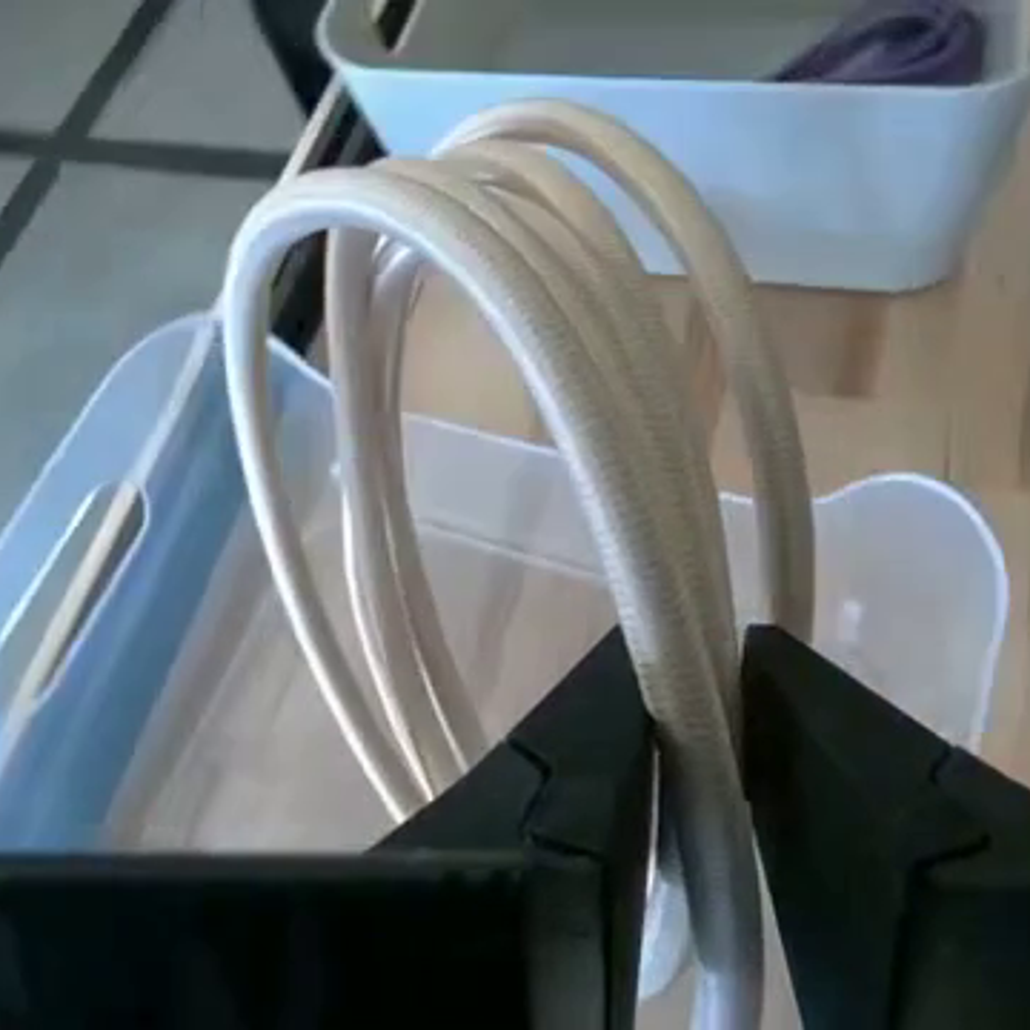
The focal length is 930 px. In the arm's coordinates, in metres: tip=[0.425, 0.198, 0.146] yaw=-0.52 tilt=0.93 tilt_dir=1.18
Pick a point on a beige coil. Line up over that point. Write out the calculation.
Beige coil: at (685, 673)
Where the gripper would land: (707, 684)
Error right in the image ~ 0.000 m
Error up in the image ~ -0.009 m
Image right, in the arm's axes = (cos(yaw), sin(yaw)) = (cos(-0.52), sin(-0.52)) = (0.868, -0.497)
Image up, in the arm's axes = (-sin(yaw), cos(yaw)) = (0.497, 0.868)
Move = error right * image right + error up * image up = 0.000 * (0.868, -0.497) + (-0.009) * (0.497, 0.868) = (-0.004, -0.008) m
New position = tip + move = (0.425, 0.198) + (-0.004, -0.008) = (0.421, 0.190) m
Length of the move = sqrt((-0.004)**2 + (-0.008)**2) = 0.009 m
Lined up to begin with (within 0.02 m)? 0.009 < 0.02, so yes
